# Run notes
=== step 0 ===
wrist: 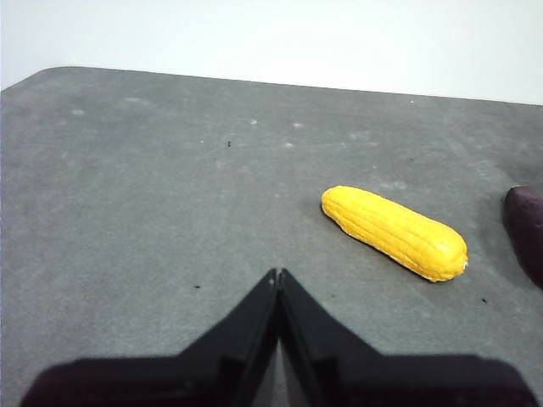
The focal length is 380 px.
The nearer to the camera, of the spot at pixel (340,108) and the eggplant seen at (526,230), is the eggplant seen at (526,230).
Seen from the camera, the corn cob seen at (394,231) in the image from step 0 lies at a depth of 30.9 cm.
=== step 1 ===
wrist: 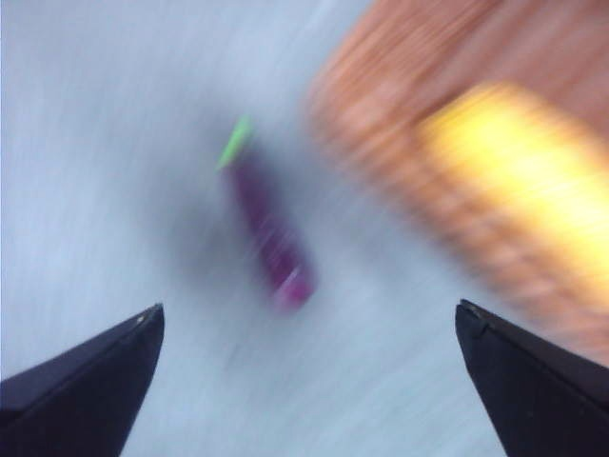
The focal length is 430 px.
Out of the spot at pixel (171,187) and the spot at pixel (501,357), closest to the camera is the spot at pixel (501,357).
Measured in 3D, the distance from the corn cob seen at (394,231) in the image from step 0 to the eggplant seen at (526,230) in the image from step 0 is 13.2 cm.
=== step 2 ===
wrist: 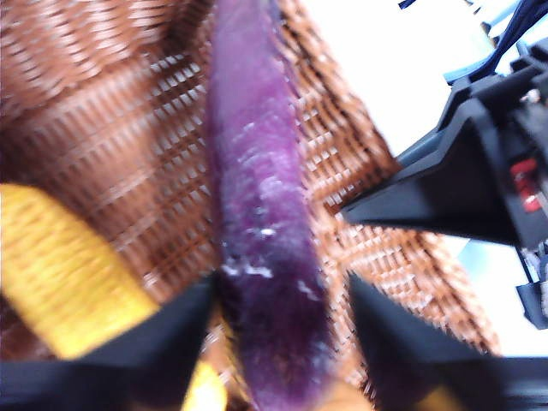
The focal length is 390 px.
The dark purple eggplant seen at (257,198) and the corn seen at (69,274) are 12.1 cm apart.
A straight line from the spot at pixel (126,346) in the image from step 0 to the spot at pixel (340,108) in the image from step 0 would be 49.0 cm long.
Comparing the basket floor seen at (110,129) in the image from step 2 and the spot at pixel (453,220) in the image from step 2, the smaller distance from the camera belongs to the spot at pixel (453,220) in the image from step 2.
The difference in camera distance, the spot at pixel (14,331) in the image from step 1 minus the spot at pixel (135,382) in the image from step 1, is 24.4 cm.
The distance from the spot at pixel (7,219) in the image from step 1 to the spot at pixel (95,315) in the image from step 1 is 12.5 cm.
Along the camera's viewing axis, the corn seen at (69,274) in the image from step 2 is 18.1 cm out.
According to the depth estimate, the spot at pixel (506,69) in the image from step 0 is 68.3 cm from the camera.
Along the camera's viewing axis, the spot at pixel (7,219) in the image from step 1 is 37.8 cm out.
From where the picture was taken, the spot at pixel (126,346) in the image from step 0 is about 23.3 cm away.
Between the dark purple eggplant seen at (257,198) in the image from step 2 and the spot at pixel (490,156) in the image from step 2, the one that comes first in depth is the dark purple eggplant seen at (257,198) in the image from step 2.
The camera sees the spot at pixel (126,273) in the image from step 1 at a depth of 35.6 cm.
